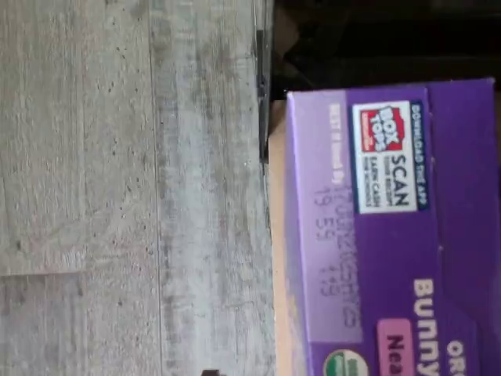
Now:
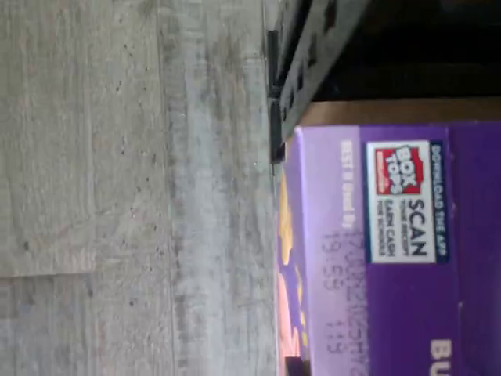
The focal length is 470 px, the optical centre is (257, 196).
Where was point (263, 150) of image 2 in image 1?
[253, 149]
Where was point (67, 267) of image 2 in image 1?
[58, 266]
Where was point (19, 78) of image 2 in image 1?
[15, 81]
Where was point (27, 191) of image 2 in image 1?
[20, 191]
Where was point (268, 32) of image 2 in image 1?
[257, 31]
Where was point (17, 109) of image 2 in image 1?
[12, 110]
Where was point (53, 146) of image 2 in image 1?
[46, 147]
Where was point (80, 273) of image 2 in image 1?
[70, 273]
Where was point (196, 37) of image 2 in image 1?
[187, 39]
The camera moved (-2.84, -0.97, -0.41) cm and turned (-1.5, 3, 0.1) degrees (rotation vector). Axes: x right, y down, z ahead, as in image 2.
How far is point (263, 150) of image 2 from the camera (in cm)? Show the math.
Same point in image 1: (253, 149)
Lens distortion: small
Corrected for the turn = (253, 149) rotated by (1.5, -3, -0.1) degrees = (228, 136)
Disparity in x = 228 - 263 = -35 px
Pixels from centre = 228 - 257 = -29 px
Depth = (focal length * move right - pixels from centre * move ahead) / disparity = (470 * (-2.84) - (-29) * (-0.41)) / (-35) = (-1334.8 - 11.89) / (-35) = -1346.69 / (-35) = 38.5 cm
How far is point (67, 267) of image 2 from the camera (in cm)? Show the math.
Same point in image 1: (58, 266)
Lens distortion: small
Corrected for the turn = (58, 266) rotated by (1.5, -3, -0.1) degrees = (29, 255)
Disparity in x = 29 - 67 = -38 px
Pixels from centre = 29 - 257 = -228 px
Depth = (focal length * move right - pixels from centre * move ahead) / disparity = (470 * (-2.84) - (-228) * (-0.41)) / (-38) = (-1334.8 - 93.48) / (-38) = -1428.28 / (-38) = 37.6 cm
